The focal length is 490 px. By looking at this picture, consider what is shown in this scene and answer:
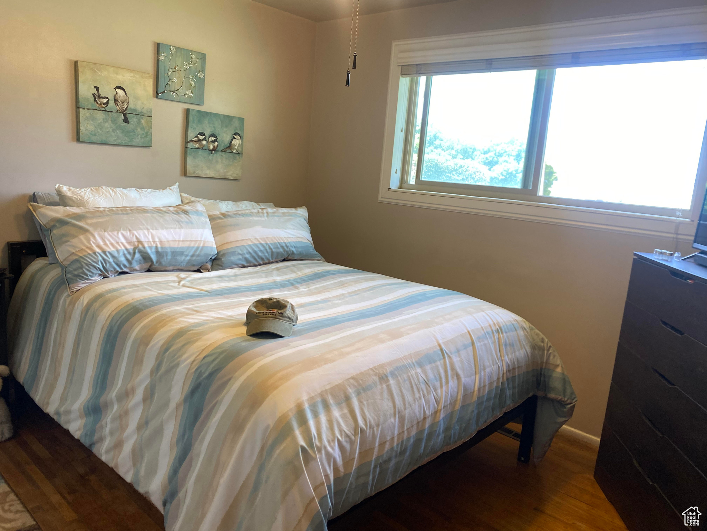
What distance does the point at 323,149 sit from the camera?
3.63 metres

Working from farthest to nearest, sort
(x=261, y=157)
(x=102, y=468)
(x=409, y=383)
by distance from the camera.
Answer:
(x=261, y=157), (x=102, y=468), (x=409, y=383)

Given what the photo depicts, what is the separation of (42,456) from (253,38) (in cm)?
263

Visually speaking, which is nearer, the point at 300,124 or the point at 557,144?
the point at 557,144

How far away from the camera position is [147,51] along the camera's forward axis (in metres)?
2.71

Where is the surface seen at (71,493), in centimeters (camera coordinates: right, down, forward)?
(-102, 82, 178)

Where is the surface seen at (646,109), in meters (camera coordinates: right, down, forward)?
(1.45, -0.77, 2.42)

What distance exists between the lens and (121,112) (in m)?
2.64

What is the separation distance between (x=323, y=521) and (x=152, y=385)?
68 cm

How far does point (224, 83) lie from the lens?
3111 mm

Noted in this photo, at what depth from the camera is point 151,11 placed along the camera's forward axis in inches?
106

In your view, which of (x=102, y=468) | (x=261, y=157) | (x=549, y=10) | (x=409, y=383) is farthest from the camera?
(x=261, y=157)

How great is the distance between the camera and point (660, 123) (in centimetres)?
239

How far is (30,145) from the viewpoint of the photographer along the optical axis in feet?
7.79

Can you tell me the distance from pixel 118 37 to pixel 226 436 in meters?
2.30

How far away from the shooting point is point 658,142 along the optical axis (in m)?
2.40

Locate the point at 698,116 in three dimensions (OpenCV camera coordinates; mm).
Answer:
(1598, -690, 2277)

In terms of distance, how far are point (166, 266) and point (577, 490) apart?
207cm

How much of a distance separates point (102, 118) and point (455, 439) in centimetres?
233

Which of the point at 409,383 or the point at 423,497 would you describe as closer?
the point at 409,383

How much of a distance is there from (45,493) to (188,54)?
2.34 m

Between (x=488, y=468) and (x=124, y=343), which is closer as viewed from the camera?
(x=124, y=343)

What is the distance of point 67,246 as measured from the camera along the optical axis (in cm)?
203
